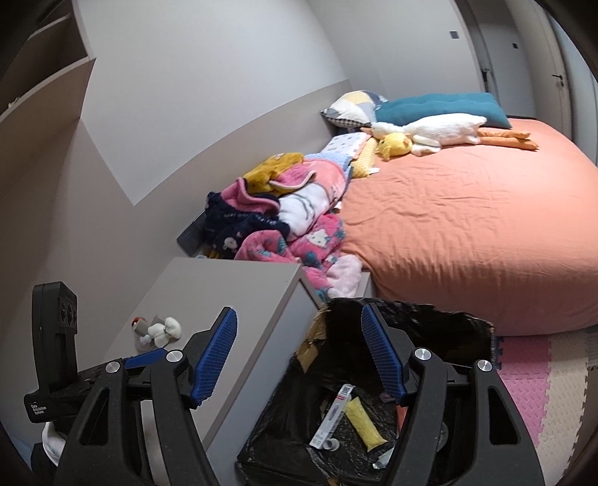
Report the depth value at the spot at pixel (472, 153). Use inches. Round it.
35
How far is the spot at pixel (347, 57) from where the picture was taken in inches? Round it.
73
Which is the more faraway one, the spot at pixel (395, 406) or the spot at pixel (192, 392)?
spot at pixel (395, 406)
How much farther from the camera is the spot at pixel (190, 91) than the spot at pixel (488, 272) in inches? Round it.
5
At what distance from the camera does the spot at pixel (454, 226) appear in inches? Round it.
26
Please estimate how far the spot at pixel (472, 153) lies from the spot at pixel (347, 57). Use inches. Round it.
77
